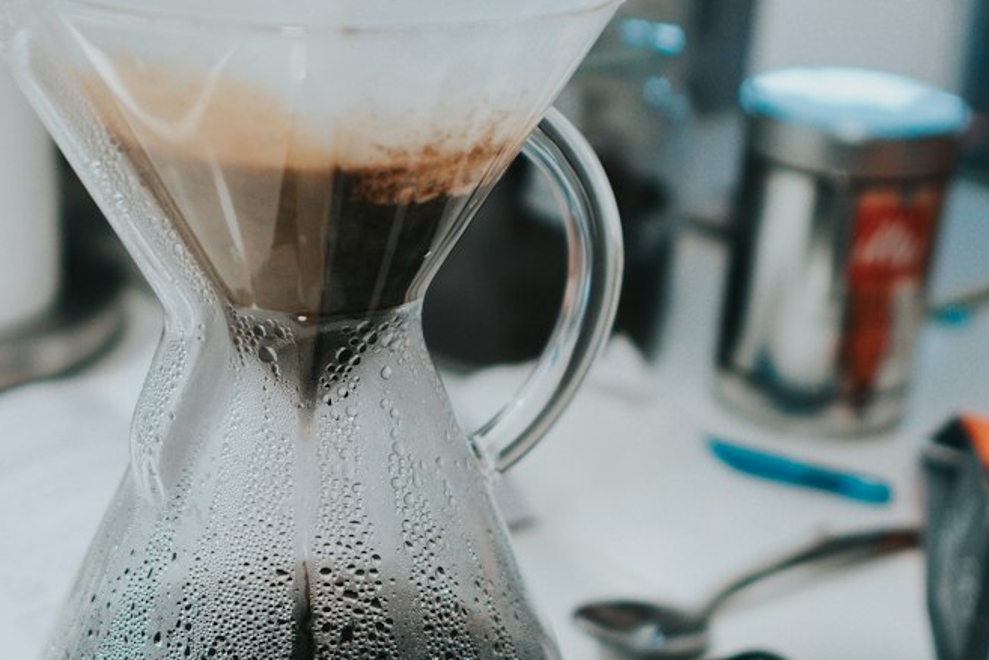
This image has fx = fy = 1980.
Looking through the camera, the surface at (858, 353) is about 77.7 centimeters away.
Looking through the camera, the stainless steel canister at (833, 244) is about 75.9 centimeters away.
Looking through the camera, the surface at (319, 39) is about 41.4 centimeters away.
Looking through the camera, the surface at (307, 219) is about 44.1 centimeters away.
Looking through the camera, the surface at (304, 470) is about 47.2 centimeters away.
